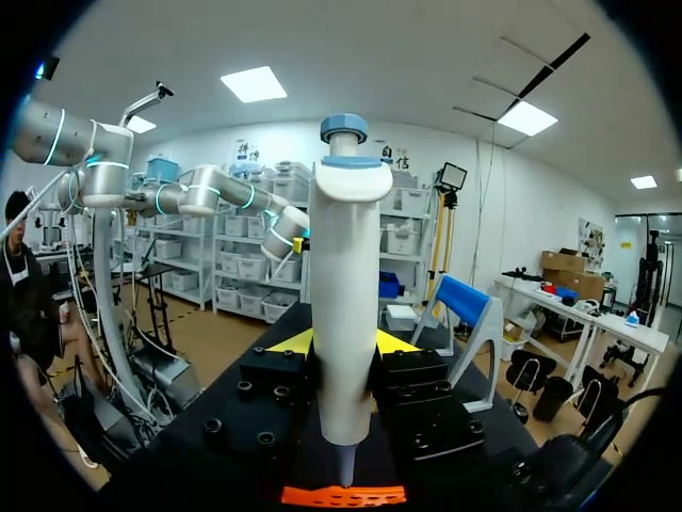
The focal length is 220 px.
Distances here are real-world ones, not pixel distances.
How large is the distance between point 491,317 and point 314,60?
2186mm

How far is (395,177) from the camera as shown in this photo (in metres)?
2.60

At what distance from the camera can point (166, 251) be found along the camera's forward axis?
2451 mm

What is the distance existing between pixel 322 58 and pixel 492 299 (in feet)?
6.95

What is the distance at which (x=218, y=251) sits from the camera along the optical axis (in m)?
2.59

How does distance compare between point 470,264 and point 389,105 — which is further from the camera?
point 470,264

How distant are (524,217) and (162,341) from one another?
457.6 cm

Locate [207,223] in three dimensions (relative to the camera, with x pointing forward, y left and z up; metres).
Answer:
(2.395, 1.708, 0.322)

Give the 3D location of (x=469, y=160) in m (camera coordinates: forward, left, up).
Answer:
(2.505, -1.652, 1.185)

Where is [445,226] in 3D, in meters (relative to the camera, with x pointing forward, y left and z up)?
(2.539, -1.221, 0.278)

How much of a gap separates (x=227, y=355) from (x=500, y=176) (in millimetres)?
3810

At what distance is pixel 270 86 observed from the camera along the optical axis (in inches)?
72.97

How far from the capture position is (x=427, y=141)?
8.350 ft

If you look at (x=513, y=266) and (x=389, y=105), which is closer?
(x=389, y=105)

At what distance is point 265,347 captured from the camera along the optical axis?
0.60 m

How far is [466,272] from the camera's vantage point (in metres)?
2.57

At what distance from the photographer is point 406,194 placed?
2102 millimetres

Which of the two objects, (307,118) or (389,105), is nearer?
(389,105)

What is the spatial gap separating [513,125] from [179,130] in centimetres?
492.8

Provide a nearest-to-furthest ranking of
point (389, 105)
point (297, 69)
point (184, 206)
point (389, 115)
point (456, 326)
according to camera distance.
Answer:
point (184, 206)
point (297, 69)
point (389, 105)
point (389, 115)
point (456, 326)

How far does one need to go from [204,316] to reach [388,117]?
332.3 centimetres

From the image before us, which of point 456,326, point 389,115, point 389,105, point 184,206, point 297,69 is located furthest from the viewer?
point 456,326

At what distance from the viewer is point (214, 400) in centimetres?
33.0
